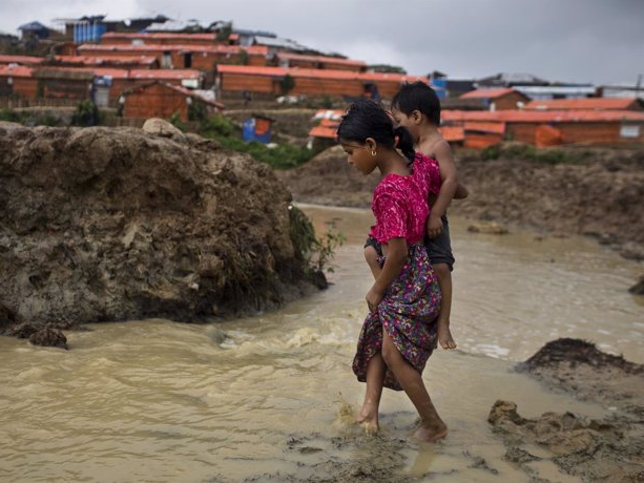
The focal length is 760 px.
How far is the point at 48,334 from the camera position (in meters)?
5.04

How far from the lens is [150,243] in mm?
6618

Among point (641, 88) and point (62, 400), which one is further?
point (641, 88)

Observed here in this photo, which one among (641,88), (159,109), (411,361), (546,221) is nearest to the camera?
(411,361)

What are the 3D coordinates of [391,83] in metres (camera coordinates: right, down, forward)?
(4.17, -9.50, 45.63)

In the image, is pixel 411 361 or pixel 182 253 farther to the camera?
pixel 182 253

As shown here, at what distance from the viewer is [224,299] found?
22.9 ft

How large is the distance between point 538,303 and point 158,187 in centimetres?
520

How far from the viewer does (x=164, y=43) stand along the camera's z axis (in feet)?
173

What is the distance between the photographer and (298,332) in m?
6.25

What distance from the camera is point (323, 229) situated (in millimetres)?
16939

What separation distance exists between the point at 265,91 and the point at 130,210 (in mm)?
37689

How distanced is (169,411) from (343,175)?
2433 cm

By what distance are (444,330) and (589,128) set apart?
1091 inches

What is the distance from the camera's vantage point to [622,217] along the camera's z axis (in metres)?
19.3

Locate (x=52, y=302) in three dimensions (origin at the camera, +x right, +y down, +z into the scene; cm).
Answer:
(-213, 48, 603)

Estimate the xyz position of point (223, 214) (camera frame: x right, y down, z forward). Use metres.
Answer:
(-0.94, -0.25, 7.23)

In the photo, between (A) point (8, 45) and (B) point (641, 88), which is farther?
(A) point (8, 45)

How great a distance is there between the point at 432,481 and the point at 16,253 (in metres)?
4.20

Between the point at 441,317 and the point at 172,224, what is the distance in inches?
146

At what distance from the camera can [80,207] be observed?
658 centimetres

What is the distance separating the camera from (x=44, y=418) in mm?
3682

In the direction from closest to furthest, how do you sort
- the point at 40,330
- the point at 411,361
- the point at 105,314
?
1. the point at 411,361
2. the point at 40,330
3. the point at 105,314
